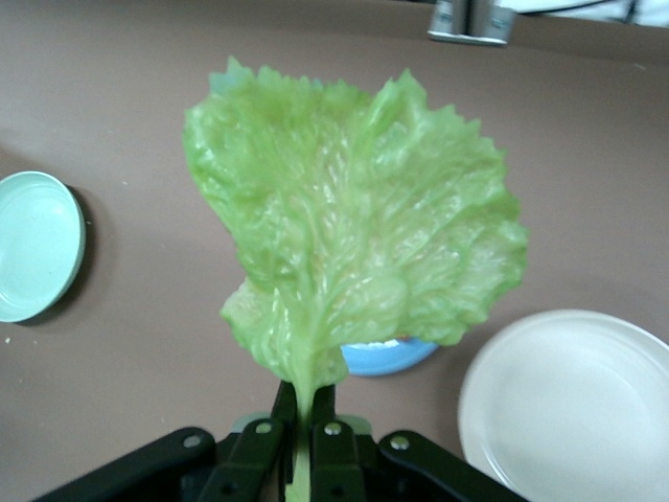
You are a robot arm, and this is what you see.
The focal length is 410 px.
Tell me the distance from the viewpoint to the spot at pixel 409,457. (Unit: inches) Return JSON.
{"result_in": 4.1}
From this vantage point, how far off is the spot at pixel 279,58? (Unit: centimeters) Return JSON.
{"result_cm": 50.0}
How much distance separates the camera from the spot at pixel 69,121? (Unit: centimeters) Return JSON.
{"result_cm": 57.3}
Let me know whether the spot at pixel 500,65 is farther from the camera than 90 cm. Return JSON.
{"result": false}
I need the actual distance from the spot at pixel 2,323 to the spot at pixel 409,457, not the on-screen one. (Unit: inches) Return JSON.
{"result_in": 25.8}
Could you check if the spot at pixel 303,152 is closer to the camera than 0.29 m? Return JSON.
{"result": true}
